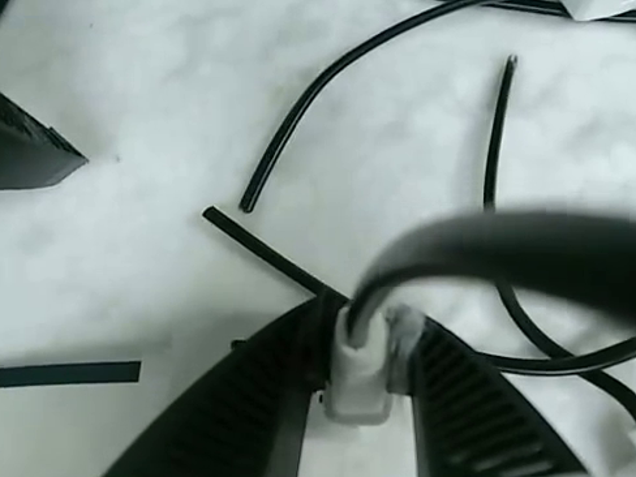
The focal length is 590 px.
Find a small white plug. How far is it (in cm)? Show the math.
Pixel: (357, 398)
Edge pixels: (332, 364), (388, 372)
Span in pixels = sqrt((388 - 332)^2 + (372 - 364)^2) = 57 px
Actual span: about 1.2 cm
Distance = focal length * actual span / span in pixels = 590 * 1.2 / 57 = 12.4 cm
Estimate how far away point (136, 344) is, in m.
0.16
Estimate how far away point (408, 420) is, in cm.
15.5
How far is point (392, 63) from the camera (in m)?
0.19
